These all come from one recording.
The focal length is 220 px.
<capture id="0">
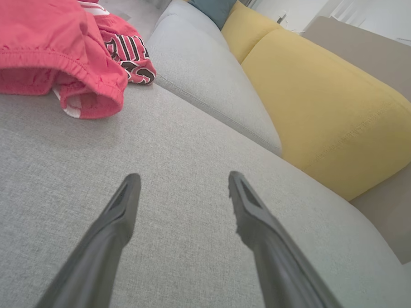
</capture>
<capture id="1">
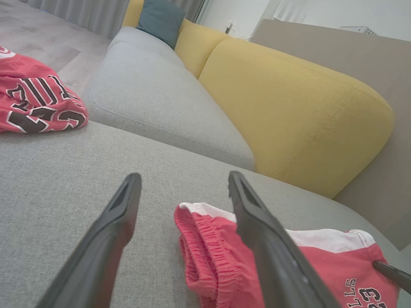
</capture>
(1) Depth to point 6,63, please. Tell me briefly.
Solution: That's 26.7 cm.
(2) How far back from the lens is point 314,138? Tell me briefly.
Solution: 67.2 cm.
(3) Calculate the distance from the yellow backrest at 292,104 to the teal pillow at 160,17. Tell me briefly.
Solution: Looks like 220.3 cm.
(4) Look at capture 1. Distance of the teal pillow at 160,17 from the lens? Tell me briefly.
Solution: 235.2 cm, roughly.
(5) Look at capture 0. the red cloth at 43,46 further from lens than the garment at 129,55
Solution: No.
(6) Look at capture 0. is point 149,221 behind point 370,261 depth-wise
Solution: No.
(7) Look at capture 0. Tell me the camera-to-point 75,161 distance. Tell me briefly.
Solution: It's 19.8 cm away.
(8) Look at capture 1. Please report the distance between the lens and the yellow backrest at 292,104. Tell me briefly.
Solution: Somewhere near 75.1 cm.
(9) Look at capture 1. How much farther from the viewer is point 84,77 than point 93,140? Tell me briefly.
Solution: 117.0 cm more distance.
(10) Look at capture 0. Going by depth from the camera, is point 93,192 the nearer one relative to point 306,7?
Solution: Yes.
